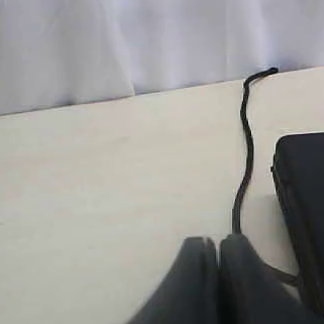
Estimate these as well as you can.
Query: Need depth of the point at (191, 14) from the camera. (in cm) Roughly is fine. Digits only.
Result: 64
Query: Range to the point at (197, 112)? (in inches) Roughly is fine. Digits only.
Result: 25
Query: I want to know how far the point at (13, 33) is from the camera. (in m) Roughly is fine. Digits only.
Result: 0.62
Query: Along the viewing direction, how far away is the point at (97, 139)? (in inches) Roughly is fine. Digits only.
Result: 23
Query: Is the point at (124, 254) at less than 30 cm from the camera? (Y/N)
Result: N
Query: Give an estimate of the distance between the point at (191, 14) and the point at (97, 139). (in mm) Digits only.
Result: 204
